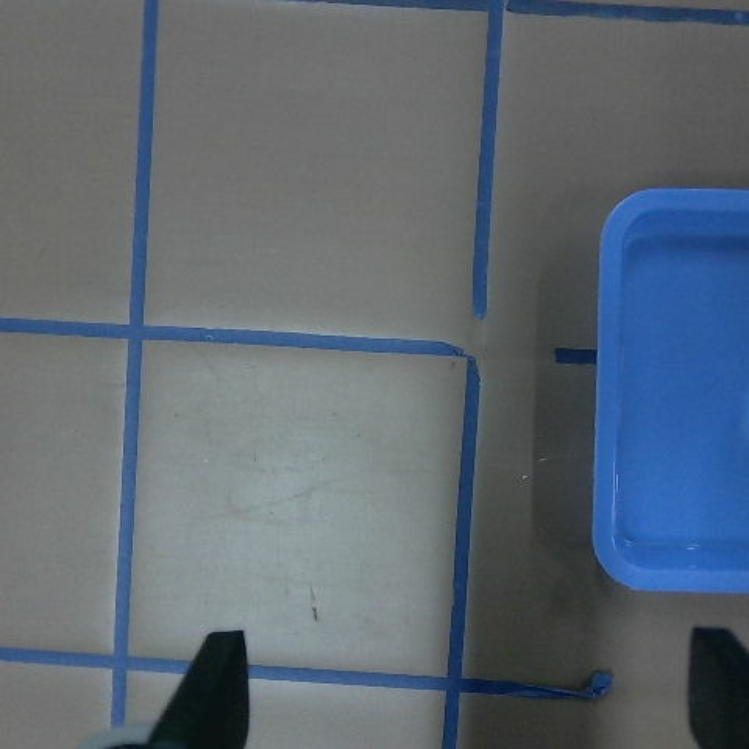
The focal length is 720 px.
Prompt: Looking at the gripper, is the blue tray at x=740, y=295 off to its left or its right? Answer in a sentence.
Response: To grasp the blue tray at x=740, y=295, the jaws have to slide right.

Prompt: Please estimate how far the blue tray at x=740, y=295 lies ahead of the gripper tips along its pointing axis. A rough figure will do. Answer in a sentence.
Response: The approach depth from the fingertips to the blue tray at x=740, y=295 is about 14 inches.

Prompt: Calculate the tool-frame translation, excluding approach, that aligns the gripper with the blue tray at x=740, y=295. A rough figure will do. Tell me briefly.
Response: Move 8 inches to the right and 3 inches up.

